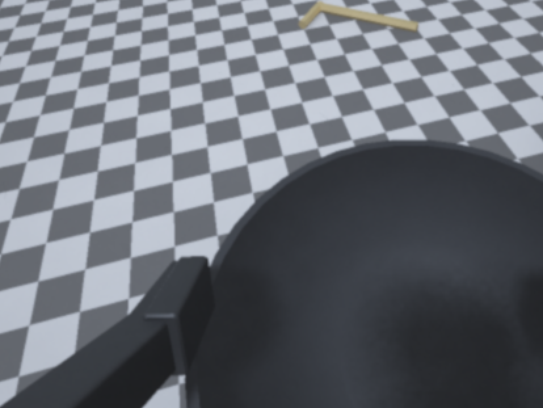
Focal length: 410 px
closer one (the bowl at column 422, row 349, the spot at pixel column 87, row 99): the bowl at column 422, row 349
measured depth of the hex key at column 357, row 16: 265mm
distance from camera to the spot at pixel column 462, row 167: 140mm
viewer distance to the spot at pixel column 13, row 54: 295mm
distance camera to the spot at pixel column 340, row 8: 270mm
